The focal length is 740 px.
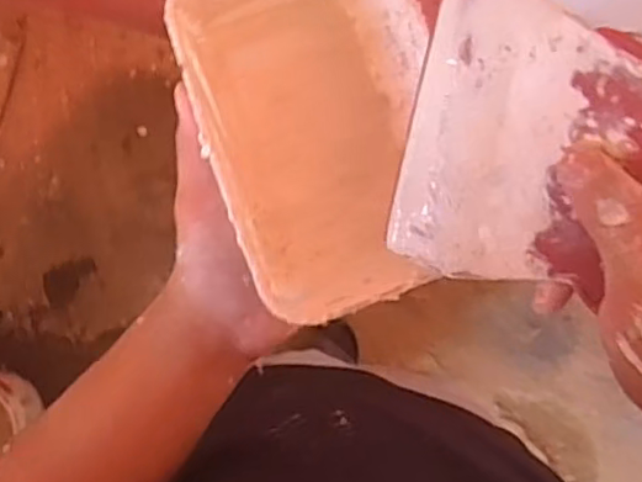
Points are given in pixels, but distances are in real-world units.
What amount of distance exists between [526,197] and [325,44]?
14.6 centimetres

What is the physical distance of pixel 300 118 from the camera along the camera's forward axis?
392 mm

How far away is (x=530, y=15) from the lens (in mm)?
284

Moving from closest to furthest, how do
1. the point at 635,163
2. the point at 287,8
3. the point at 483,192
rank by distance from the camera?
the point at 635,163 → the point at 483,192 → the point at 287,8

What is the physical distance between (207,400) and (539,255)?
181mm

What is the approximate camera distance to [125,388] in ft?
1.22

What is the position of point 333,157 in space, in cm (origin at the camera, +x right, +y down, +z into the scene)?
(0.6, -4.5, 39.6)

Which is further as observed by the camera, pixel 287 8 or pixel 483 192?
pixel 287 8

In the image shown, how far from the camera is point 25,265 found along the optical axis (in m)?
1.40

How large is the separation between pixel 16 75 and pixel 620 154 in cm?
138.8

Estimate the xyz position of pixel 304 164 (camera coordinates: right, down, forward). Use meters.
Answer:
(-0.009, -0.041, 0.394)

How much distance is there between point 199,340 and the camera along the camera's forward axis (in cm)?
37.5

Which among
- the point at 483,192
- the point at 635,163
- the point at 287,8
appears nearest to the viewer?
the point at 635,163

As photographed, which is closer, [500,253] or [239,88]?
[500,253]

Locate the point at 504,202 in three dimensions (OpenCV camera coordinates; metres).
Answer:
(0.073, -0.017, 0.309)

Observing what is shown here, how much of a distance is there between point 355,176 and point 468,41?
0.376ft

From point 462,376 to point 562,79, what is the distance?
1.20 m

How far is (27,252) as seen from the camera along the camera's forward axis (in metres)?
1.40

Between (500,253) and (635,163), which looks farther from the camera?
(500,253)

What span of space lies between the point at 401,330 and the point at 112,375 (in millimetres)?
1119

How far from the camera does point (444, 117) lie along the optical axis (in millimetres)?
314

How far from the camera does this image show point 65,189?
4.663 feet

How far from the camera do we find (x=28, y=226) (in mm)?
1397
